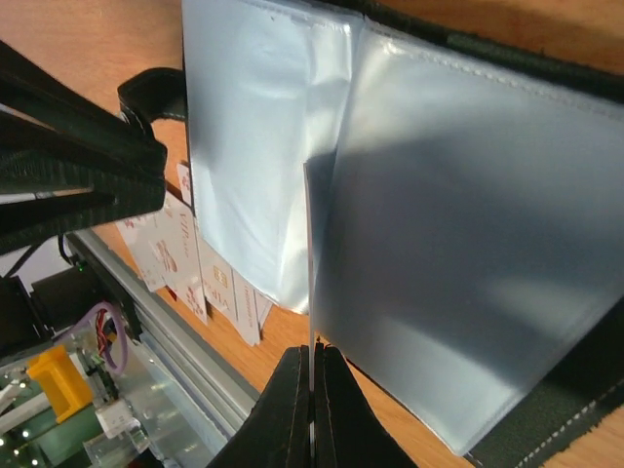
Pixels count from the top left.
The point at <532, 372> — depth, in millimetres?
I'd say 80 millimetres.

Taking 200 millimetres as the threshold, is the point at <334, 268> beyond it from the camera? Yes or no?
No

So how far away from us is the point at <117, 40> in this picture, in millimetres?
187 millimetres, roughly.

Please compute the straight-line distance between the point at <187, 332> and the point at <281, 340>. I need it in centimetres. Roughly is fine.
The distance is about 14 centimetres.

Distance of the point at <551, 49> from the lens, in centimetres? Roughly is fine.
Around 6 centimetres.

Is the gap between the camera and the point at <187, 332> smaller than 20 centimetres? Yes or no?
No

